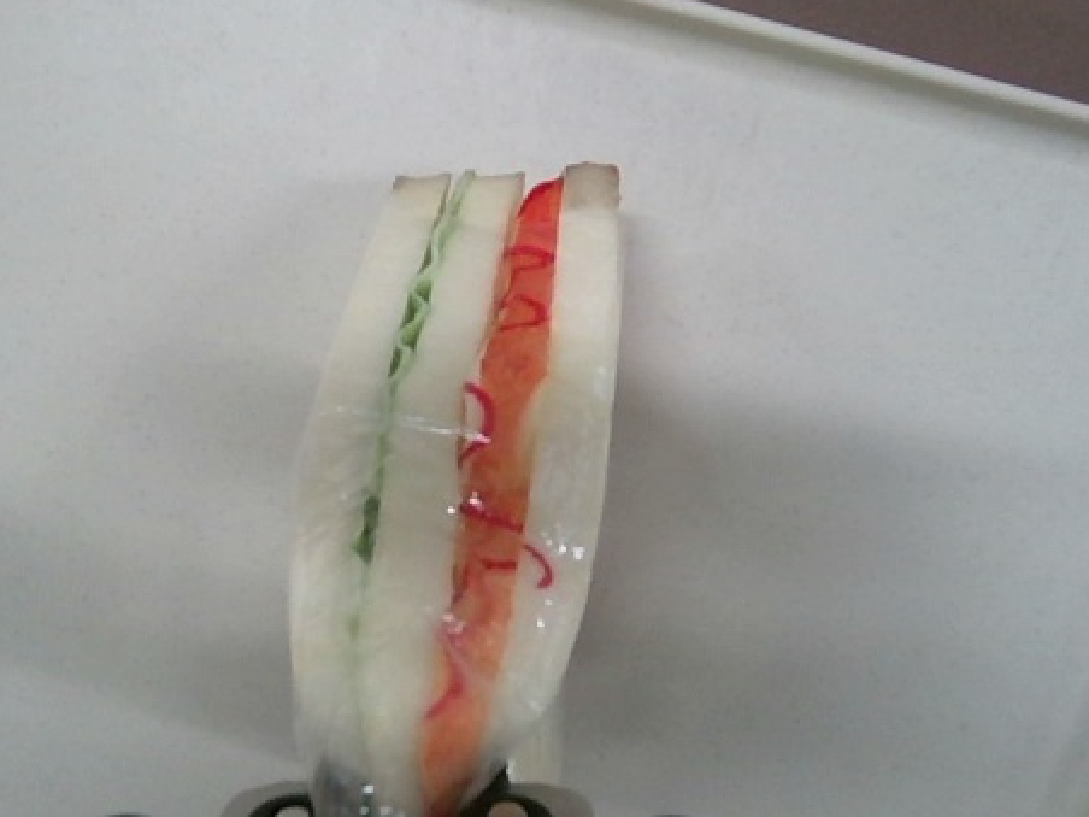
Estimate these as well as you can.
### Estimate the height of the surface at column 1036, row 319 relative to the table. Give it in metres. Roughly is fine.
~0.00 meters

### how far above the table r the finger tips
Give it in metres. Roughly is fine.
~0.08 meters

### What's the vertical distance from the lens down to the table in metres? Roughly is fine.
~0.23 meters

